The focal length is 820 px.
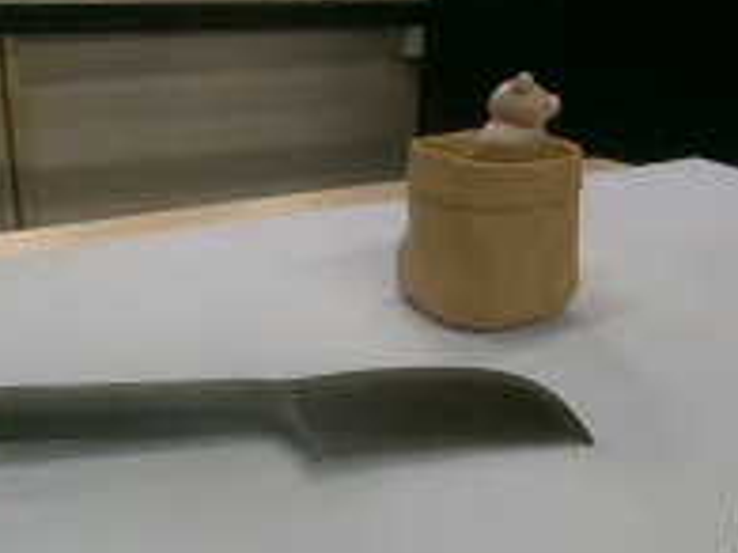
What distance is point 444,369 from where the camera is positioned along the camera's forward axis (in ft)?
1.075

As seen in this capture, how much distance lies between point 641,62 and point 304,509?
4.294ft

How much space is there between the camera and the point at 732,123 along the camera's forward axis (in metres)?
1.241

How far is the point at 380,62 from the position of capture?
6.086 ft

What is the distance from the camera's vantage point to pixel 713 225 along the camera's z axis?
557 millimetres

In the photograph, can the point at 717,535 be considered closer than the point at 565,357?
Yes

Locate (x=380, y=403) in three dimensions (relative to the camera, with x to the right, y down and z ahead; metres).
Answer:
(0.003, 0.046, 0.299)

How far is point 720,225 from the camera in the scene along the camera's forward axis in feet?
1.831

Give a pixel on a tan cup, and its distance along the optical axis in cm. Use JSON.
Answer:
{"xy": [490, 229], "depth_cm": 35.9}

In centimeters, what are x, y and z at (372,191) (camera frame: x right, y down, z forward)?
(0.0, -6.6, 66.5)

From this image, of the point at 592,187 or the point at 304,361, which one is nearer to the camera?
the point at 304,361

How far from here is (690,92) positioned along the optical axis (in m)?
1.307

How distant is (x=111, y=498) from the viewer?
0.246 m

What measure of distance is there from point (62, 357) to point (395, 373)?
0.446 ft

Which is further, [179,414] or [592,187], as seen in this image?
[592,187]

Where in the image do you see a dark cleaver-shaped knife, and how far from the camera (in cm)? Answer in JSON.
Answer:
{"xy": [289, 410], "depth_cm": 28.5}

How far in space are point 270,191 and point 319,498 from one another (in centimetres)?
157.8

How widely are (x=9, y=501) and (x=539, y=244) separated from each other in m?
0.241

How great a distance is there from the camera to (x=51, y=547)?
0.223 meters
